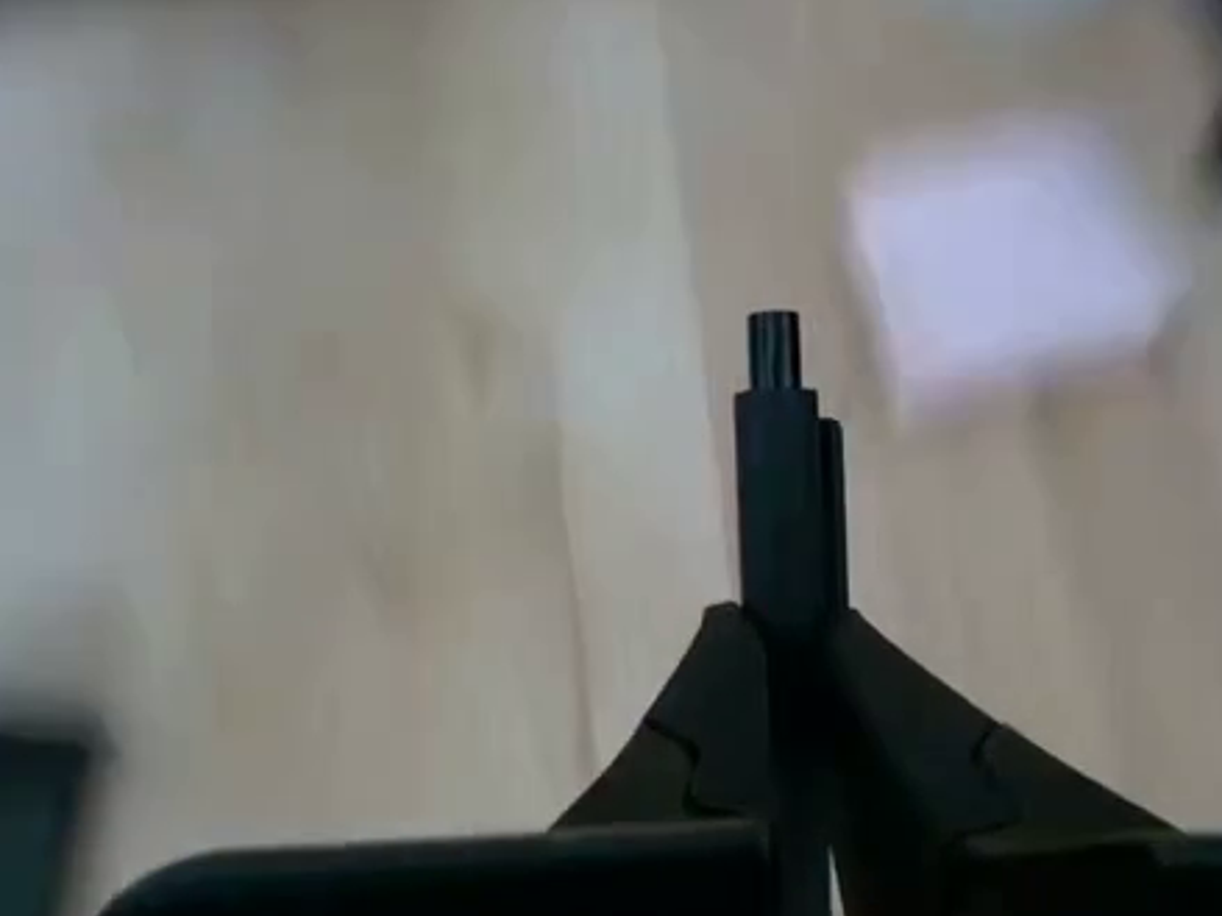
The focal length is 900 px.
The slim black pen at pixel column 780, row 505 sits 9.9 cm from the camera.
The real-world width of the slim black pen at pixel column 780, row 505 is close to 1.2 cm.
Taking its longest dimension, the slim black pen at pixel column 780, row 505 measures about 3.7 cm.
